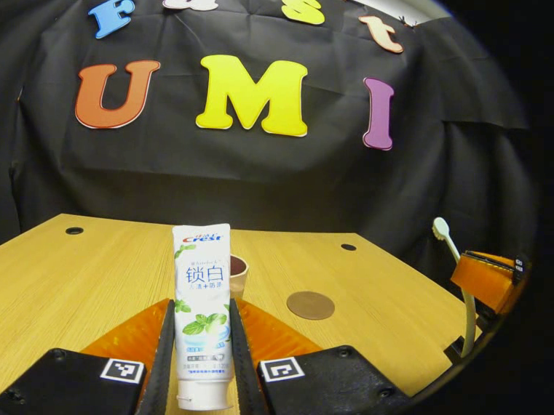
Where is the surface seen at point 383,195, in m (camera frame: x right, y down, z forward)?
(0.413, -0.048, 0.824)

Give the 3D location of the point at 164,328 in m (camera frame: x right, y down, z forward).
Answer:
(-0.050, 0.069, 0.090)

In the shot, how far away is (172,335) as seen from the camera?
90 millimetres

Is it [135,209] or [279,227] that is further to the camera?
[279,227]

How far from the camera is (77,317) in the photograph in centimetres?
19.5

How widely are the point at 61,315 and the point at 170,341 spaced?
0.910ft

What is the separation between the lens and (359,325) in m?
0.337

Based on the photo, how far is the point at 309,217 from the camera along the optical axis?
2.548 ft

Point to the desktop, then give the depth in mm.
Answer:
(46,296), 195 mm

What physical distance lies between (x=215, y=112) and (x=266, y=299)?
558 mm

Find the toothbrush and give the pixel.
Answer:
(441, 230)

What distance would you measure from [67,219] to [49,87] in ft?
1.740

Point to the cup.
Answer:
(238, 275)

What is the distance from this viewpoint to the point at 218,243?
129 millimetres

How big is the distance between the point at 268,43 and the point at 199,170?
1.815ft

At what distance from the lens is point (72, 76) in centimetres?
41.8

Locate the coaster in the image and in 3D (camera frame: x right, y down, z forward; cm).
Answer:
(310, 304), at (7.1, 19.3, 38.3)

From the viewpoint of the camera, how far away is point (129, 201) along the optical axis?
59.3 centimetres

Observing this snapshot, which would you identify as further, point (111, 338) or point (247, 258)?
point (247, 258)

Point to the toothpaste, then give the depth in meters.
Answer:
(202, 304), 0.107 meters

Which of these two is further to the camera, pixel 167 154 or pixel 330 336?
pixel 167 154

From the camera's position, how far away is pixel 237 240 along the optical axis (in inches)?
24.28
